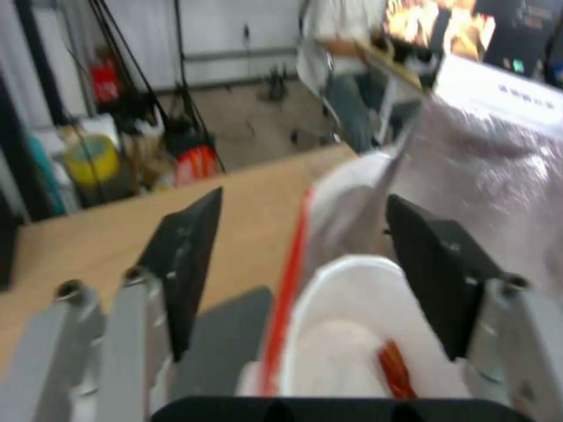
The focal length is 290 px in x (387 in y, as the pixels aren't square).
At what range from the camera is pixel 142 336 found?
0.074 m

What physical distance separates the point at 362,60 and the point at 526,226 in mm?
1637

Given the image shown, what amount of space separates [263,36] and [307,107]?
730 millimetres

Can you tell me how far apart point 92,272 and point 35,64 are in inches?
31.78

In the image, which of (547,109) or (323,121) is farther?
(323,121)

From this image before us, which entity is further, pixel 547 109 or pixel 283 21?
pixel 283 21

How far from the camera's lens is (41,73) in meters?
0.959

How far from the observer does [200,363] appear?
1.353ft

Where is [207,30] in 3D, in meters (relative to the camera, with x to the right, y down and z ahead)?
(-0.689, -1.265, 2.641)

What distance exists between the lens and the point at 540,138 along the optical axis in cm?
27.4

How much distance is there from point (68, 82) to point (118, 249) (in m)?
1.325

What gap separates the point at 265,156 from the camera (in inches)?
87.61

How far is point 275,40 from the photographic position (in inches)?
118.84

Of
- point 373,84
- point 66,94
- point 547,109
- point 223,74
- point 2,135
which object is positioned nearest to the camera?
point 547,109

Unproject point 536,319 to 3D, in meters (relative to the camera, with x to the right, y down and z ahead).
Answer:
(0.068, 0.022, 0.075)

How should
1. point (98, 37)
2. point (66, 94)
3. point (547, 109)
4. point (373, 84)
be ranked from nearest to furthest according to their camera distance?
point (547, 109), point (66, 94), point (373, 84), point (98, 37)

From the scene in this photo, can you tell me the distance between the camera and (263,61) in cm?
304.5

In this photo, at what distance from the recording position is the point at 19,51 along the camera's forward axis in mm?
950

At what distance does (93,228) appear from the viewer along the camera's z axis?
21.38 inches

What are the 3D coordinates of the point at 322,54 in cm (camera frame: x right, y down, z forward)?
(26.3, -76.3, 183.6)

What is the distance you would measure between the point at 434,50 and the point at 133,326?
152.0cm

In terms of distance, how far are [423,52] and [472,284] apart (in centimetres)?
148.3

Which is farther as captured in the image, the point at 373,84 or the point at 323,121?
the point at 323,121
